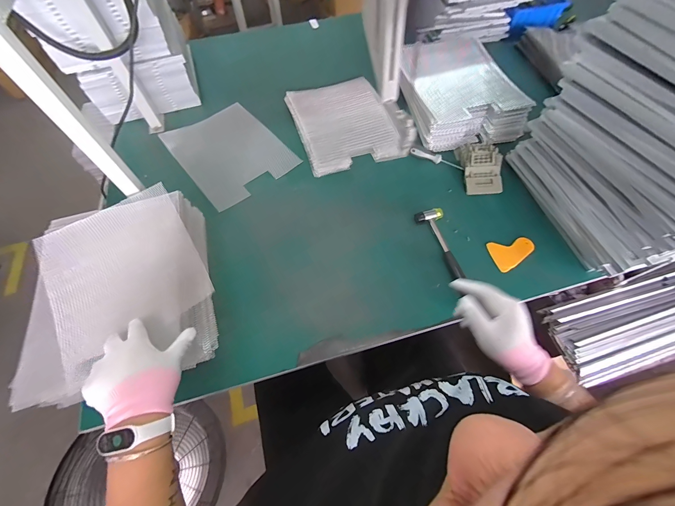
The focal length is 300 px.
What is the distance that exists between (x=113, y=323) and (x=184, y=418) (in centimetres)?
61.3

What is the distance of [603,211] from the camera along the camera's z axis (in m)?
0.555

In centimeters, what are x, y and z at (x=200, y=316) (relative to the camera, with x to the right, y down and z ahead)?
(-25.0, 11.5, 53.9)

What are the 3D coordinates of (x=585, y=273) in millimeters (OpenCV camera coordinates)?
(511, 42, 609)

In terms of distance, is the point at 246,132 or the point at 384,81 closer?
the point at 384,81

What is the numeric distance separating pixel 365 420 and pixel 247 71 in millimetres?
1276

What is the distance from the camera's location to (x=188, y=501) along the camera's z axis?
836 millimetres

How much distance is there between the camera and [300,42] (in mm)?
1137

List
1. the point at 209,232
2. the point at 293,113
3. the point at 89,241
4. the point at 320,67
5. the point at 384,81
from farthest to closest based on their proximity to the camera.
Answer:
the point at 320,67, the point at 293,113, the point at 209,232, the point at 89,241, the point at 384,81

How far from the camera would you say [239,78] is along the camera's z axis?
3.765ft

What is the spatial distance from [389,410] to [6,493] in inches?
68.31

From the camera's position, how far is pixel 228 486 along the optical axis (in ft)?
3.174

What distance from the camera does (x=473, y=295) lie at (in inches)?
16.35

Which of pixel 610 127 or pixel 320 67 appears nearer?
pixel 610 127

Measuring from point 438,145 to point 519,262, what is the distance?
34.8cm

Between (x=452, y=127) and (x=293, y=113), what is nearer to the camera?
(x=452, y=127)

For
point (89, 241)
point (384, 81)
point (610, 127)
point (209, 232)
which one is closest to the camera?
point (384, 81)

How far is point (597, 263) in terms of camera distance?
57.3 cm

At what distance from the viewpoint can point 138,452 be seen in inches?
12.53

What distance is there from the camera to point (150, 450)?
1.071 feet

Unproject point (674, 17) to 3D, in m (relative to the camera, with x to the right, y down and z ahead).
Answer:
(0.415, -0.290, 0.364)

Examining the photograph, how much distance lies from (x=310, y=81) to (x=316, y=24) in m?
0.190

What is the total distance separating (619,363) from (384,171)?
69.4 centimetres
